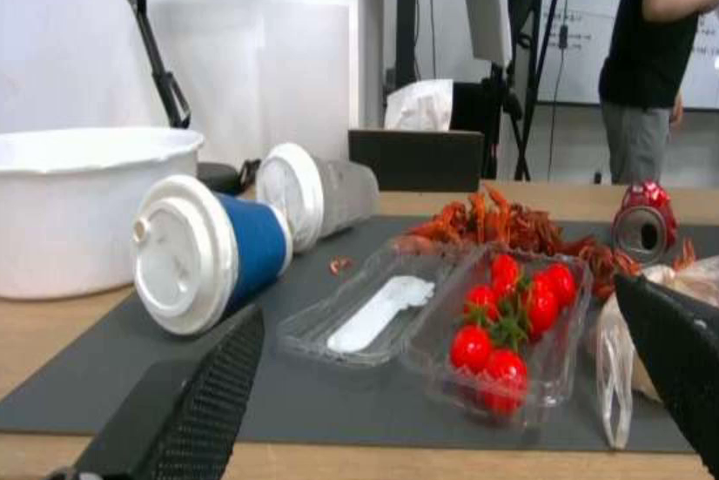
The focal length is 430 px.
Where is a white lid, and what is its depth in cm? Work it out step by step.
Location: (184, 239)
Edge pixels: (135, 255), (237, 253)
Apparent span = sqrt((237 - 135)**2 + (255 - 253)**2) = 102 px
Physical span ~ 7.8 cm
Depth = focal length * physical span / apparent span = 430 * 7.8 / 102 = 32.9 cm
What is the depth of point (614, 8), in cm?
232.1
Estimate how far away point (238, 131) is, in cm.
82.2
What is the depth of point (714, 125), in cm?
267.3
